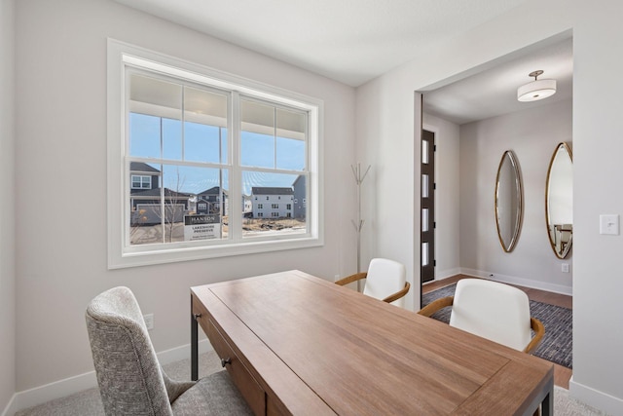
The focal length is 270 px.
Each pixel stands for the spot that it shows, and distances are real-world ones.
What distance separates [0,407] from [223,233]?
1.70 meters

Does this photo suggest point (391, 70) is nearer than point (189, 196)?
No

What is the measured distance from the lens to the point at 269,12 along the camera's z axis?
2.17 meters

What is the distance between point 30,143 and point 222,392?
1.99m

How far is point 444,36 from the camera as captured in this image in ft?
8.18

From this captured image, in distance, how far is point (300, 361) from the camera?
905mm

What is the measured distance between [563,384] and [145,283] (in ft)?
10.6

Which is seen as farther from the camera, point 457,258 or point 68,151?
point 457,258

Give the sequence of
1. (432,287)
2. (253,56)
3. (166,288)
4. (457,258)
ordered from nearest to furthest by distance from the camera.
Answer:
(166,288)
(253,56)
(432,287)
(457,258)

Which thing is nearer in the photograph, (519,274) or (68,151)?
(68,151)

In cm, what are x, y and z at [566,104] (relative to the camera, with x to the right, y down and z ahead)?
(366, -148, 393)

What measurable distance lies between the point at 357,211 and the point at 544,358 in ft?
7.24

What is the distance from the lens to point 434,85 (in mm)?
2736

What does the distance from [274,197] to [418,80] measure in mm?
1942

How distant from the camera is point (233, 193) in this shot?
2719 mm

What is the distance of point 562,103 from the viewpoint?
3.97 meters

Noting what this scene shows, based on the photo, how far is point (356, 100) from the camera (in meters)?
3.58

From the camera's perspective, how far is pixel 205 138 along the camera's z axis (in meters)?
2.61

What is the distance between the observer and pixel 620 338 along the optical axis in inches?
65.4

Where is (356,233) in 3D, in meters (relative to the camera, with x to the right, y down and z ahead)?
(0.58, 0.33, 3.52)

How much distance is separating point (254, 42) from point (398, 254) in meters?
2.60

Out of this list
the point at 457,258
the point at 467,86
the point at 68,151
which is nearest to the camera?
the point at 68,151

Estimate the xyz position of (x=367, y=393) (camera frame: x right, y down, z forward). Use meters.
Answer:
(0.15, 0.50, 0.75)
